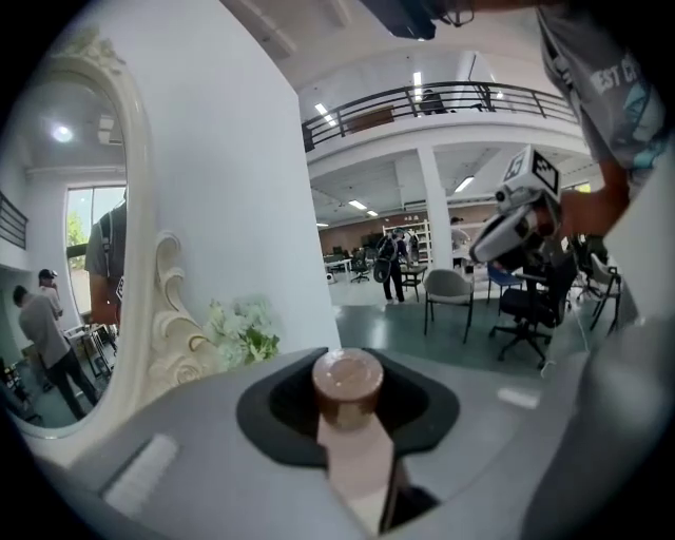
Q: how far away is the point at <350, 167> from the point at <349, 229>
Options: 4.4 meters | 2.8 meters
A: 2.8 meters
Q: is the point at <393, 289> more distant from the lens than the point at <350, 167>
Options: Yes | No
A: Yes
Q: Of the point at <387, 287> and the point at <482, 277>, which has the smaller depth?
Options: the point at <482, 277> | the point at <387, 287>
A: the point at <482, 277>
